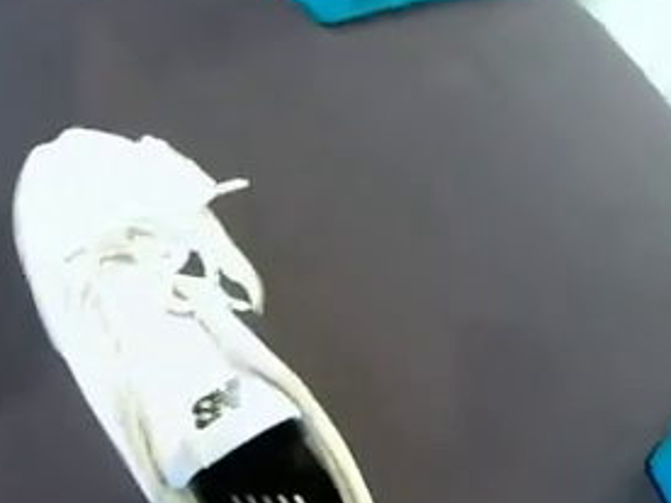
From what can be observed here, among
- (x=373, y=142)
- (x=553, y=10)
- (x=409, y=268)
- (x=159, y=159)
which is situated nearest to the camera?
(x=159, y=159)

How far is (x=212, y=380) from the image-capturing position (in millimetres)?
170

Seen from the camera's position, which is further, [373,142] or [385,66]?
[385,66]

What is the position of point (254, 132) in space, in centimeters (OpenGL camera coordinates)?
(-5.3, 8.1, -33.4)

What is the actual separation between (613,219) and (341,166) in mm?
227

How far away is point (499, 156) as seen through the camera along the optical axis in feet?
1.217

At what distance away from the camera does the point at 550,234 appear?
354 millimetres

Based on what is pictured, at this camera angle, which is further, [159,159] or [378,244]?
[378,244]

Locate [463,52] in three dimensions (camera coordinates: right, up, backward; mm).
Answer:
(107, 176, -411)

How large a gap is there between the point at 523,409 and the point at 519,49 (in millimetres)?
325

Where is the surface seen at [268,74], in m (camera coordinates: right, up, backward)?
(-0.047, 0.131, -0.358)

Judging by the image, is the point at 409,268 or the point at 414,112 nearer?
the point at 409,268

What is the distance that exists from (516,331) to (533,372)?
2.9 centimetres

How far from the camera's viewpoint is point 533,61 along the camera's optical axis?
16.95 inches

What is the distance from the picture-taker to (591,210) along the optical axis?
0.375 meters

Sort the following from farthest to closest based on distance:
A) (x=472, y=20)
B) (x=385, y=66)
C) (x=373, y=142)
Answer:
1. (x=472, y=20)
2. (x=385, y=66)
3. (x=373, y=142)

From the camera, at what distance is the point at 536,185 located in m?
0.369

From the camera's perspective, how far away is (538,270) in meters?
0.339

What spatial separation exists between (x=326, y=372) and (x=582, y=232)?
228 millimetres

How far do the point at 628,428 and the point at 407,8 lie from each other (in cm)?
38.6

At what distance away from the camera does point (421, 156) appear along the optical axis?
1.161 ft

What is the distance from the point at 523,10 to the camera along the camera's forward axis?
1.522 ft

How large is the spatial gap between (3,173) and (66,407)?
16.6cm
